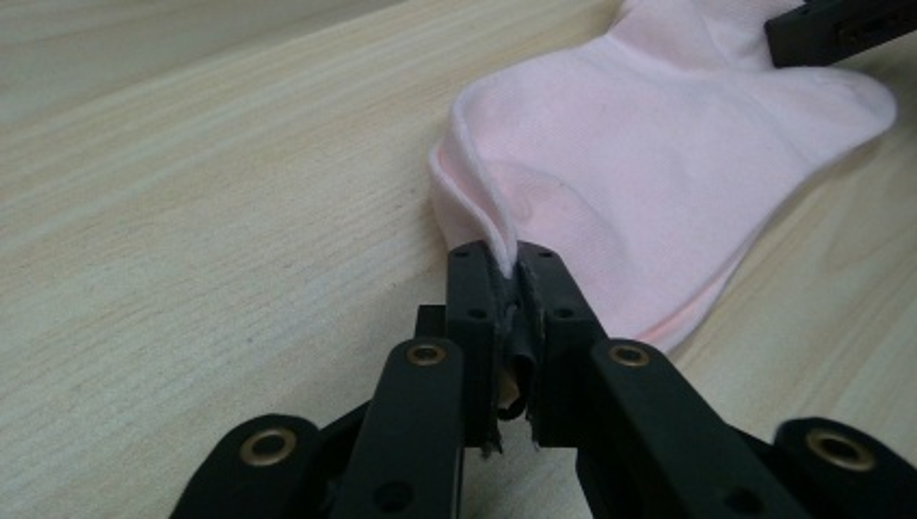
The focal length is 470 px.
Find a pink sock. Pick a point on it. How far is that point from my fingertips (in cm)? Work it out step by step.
Where the fingertips would meet: pixel (498, 290), depth ≈ 11.4 cm
Pink sock: pixel (626, 152), depth ≈ 13.3 cm
Forward = object depth - fingertip depth = 13.3 - 11.4 = 1.9 cm
Right of the fingertips ≈ 3.8 cm
Down from the fingertips ≈ -3.8 cm
Distance = sqrt(forward^2 + right^2 + down^2) = sqrt(1.9^2 + 3.8^2 + (-3.8)^2) = 5.7 cm
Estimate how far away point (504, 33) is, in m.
0.168
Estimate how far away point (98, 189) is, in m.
0.113
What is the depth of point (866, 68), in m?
0.198
